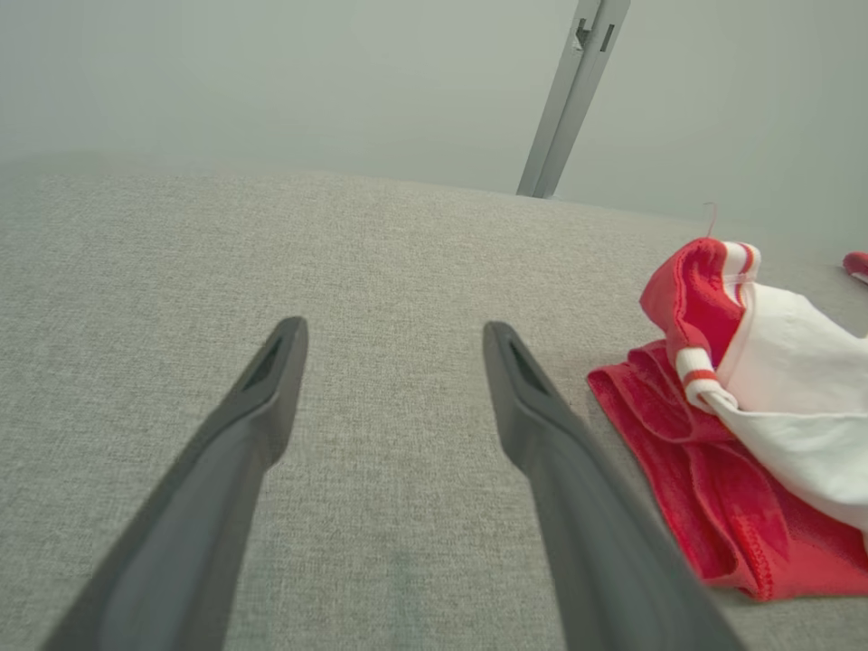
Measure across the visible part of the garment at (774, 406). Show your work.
True span: about 11.2 cm
Opposite edges: (774, 289), (774, 598)
Span in the image = 598 - 289 = 309 px
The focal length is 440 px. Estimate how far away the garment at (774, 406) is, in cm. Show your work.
Distance = focal length * true span / span in the image = 440 * 11.2 / 309 = 15.9 cm
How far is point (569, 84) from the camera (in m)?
0.622
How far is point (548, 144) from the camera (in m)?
0.672
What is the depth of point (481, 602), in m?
0.148
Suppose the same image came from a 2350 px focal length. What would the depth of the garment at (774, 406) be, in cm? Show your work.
Distance = focal length * true span / span in the image = 2350 * 11.2 / 309 = 85.2 cm
